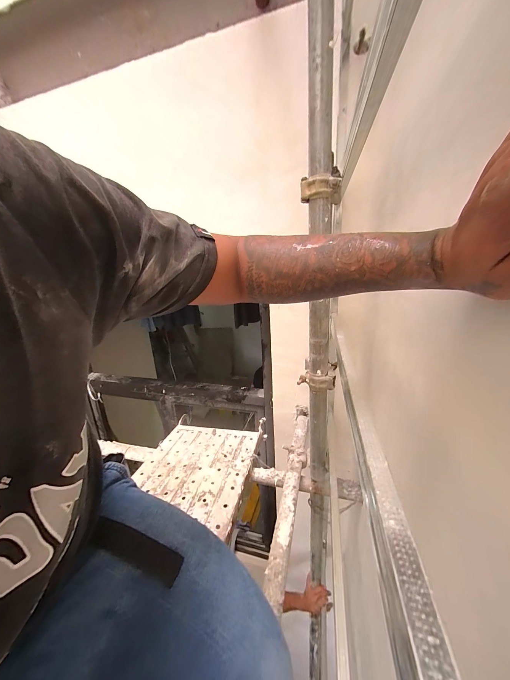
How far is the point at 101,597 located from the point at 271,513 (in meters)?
1.35

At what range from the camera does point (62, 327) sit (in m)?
0.17

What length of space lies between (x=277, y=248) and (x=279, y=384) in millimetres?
802

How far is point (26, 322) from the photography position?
0.480ft

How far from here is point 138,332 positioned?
6.783ft

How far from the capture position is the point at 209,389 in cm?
120.7

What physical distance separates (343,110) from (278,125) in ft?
0.62

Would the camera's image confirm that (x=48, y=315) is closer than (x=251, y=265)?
Yes

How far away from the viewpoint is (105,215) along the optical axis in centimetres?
18.0

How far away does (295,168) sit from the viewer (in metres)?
0.73

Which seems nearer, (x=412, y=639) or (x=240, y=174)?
(x=412, y=639)

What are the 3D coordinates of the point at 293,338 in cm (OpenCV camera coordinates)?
(14.7, -1.1, 92.5)

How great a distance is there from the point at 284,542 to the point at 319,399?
362 millimetres

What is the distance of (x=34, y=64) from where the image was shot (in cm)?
99.4

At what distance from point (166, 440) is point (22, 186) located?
103.7 cm

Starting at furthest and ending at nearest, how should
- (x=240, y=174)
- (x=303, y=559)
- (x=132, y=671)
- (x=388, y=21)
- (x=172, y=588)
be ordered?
1. (x=303, y=559)
2. (x=240, y=174)
3. (x=172, y=588)
4. (x=132, y=671)
5. (x=388, y=21)

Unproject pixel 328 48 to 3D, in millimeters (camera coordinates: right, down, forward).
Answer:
(135, -537, 421)

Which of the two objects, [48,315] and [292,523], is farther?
[292,523]

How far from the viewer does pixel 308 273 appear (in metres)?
0.26

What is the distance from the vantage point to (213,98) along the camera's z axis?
2.472 feet

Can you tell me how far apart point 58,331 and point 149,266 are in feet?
0.29

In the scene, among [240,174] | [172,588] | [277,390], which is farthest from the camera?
[277,390]

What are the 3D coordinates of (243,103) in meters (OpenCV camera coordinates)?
(-0.036, -0.761, 0.736)
